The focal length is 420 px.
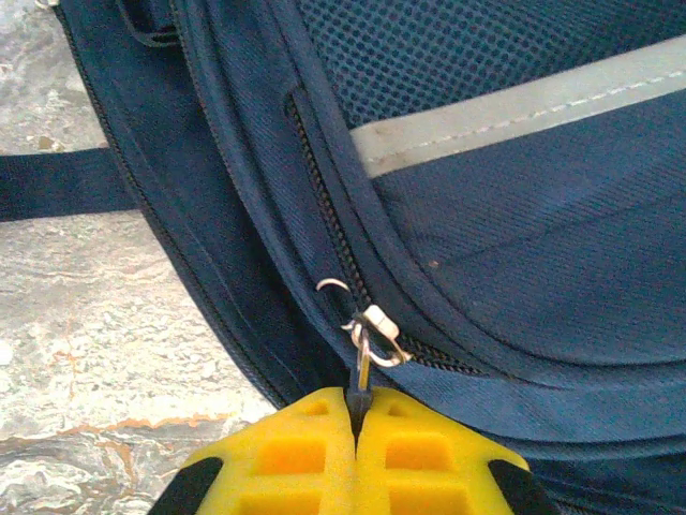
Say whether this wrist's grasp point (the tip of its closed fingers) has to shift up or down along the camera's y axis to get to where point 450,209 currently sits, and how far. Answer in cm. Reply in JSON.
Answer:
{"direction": "up", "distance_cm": 4.5}

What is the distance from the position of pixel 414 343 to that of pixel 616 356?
0.043m

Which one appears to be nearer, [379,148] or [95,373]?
[379,148]

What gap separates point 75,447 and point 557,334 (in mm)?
186

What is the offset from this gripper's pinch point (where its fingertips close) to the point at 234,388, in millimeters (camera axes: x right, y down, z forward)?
(-46, 20, 80)

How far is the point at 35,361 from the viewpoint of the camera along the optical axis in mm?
168

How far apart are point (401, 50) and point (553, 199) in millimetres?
44

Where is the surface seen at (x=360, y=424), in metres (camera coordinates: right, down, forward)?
(0.004, 0.030, 0.076)

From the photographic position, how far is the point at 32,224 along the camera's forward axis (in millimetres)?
165

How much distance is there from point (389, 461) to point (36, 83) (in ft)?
0.614

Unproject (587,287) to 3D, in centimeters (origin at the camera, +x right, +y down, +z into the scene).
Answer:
(5.4, 0.6, 9.1)

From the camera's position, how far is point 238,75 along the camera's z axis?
92mm

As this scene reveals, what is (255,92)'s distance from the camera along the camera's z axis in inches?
3.62

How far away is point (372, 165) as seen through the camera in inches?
3.45

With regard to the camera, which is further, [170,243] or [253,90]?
[170,243]

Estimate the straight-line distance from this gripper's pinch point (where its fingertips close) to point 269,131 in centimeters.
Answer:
6.5

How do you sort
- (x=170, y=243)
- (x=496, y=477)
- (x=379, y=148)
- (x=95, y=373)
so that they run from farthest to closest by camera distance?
(x=95, y=373) → (x=170, y=243) → (x=379, y=148) → (x=496, y=477)

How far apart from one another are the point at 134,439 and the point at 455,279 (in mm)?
154

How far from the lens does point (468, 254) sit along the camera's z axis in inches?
3.56

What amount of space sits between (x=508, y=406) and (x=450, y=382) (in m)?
0.016

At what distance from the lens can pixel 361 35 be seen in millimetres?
83

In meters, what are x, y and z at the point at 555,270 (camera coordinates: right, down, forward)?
(0.047, 0.003, 0.091)

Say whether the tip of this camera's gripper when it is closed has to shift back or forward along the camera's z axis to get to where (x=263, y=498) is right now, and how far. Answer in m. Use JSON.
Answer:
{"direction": "back", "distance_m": 0.034}

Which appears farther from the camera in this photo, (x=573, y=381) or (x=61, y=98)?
(x=61, y=98)

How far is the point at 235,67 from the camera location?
3.61 inches

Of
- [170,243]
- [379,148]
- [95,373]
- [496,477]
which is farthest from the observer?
[95,373]

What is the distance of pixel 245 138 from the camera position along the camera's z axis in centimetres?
9.6
